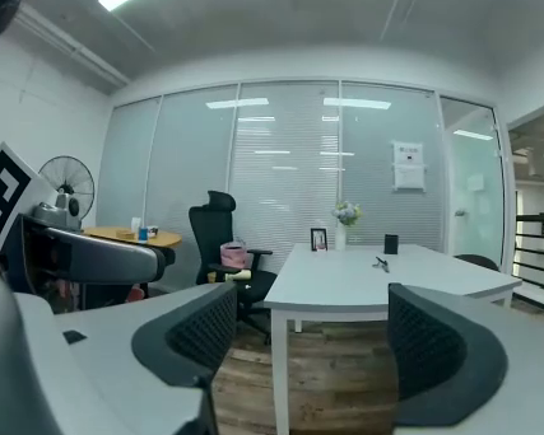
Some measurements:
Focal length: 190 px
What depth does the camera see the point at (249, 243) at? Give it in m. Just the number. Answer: 1.85
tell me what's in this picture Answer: it's an office space with a white table holding a vase of flowers and a few small items, a black office chair, a round wooden table and a fan, all in front of a frosted glass wall with blinds.
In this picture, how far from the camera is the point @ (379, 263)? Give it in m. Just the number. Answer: 0.87
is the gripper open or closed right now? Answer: it's open, with its two dark fingers spread apart.
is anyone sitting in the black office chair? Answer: no, there's nobody sitting in it.
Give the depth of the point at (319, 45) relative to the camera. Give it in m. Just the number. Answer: 1.60
